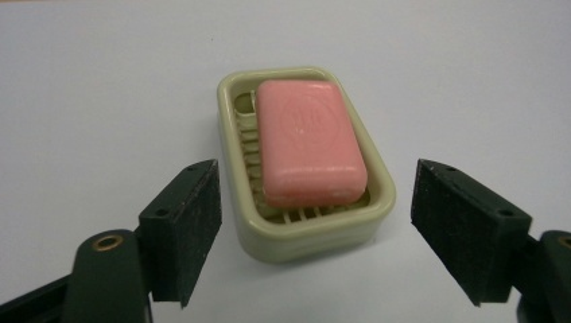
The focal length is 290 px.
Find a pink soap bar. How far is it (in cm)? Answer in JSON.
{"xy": [310, 141], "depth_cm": 15.2}
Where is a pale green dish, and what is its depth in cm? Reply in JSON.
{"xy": [376, 214], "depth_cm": 14.7}
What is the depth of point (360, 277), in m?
0.158
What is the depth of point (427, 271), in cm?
16.4
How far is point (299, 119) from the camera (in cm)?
16.0
